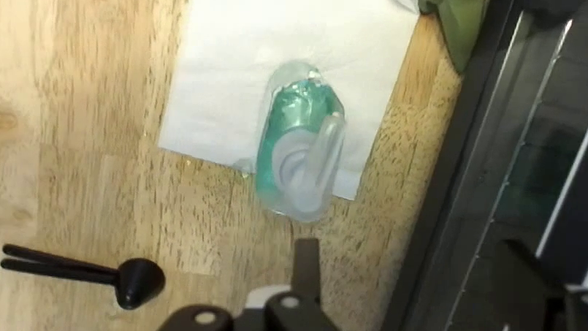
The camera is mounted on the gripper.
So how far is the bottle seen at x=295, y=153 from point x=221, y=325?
about 14.0 cm
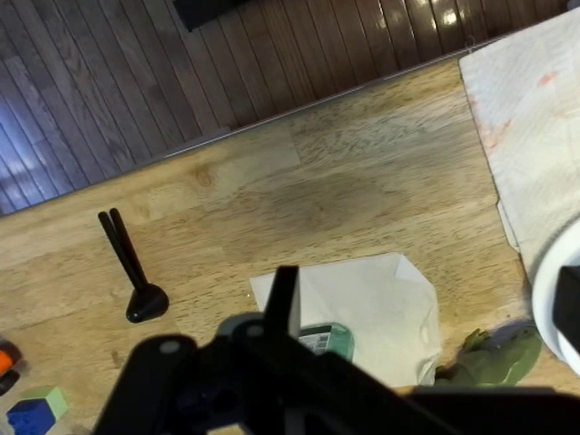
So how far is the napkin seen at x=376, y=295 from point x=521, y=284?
about 12.8 cm
